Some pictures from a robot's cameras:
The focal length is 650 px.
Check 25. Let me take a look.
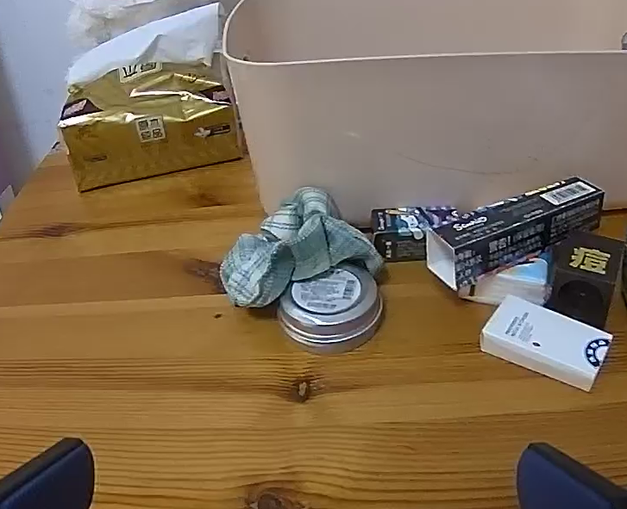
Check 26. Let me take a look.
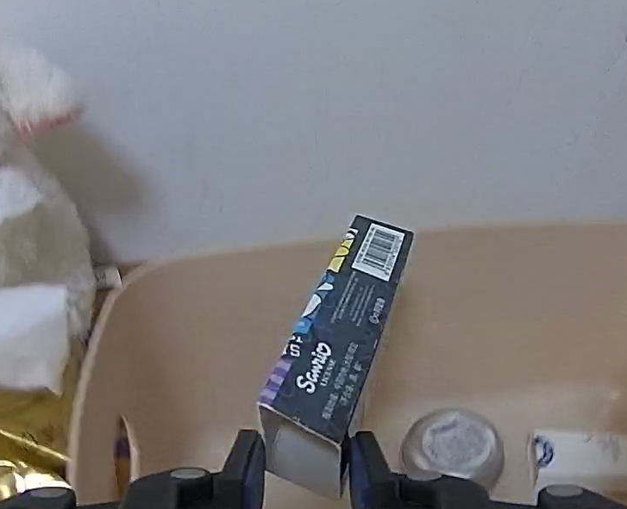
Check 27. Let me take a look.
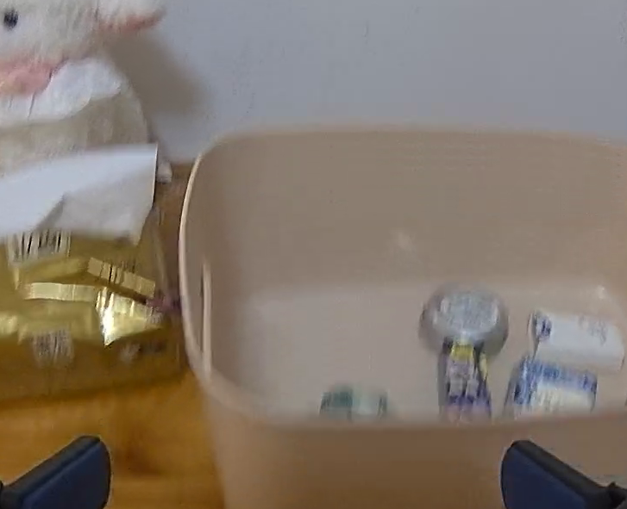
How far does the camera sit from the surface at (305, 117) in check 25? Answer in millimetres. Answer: ~344mm
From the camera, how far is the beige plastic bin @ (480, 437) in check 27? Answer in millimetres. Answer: ~193mm
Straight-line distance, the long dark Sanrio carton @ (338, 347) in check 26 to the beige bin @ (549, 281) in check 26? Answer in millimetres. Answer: ~195mm
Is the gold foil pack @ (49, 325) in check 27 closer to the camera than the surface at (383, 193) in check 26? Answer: yes
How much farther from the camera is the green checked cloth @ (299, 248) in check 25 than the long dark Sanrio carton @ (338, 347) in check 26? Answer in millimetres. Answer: 157mm
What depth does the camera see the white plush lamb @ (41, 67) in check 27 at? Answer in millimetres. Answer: ~382mm
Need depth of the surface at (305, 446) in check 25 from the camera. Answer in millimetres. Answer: ~276mm
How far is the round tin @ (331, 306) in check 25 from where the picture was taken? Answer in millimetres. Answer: ~321mm
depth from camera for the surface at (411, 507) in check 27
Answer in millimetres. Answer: ~223mm
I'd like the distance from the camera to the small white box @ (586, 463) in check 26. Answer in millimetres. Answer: ~301mm
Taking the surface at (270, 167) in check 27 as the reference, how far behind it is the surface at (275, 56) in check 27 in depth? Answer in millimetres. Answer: ~160mm
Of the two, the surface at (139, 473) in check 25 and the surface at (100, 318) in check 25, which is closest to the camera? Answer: the surface at (139, 473) in check 25
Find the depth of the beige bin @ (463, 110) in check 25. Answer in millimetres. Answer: ~337mm
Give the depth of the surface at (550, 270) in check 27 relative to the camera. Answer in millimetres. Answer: ~420mm
